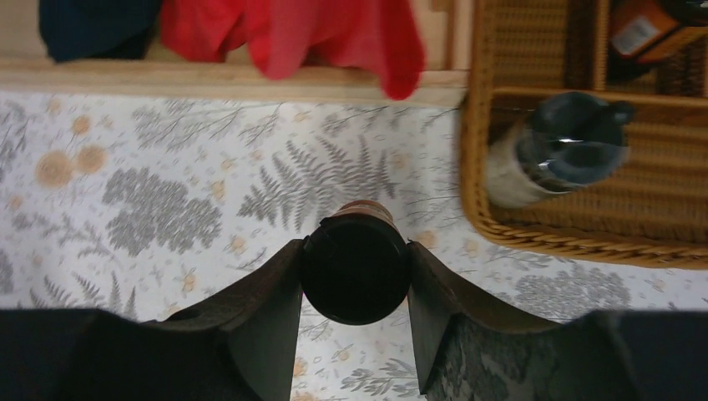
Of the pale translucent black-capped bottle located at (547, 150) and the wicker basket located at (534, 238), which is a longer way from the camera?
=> wicker basket
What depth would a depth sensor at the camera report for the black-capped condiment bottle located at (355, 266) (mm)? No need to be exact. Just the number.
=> 128
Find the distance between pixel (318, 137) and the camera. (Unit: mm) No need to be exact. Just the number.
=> 360
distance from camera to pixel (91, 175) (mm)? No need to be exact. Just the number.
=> 371
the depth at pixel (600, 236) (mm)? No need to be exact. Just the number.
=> 310
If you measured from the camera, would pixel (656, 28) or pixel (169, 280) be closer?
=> pixel (656, 28)
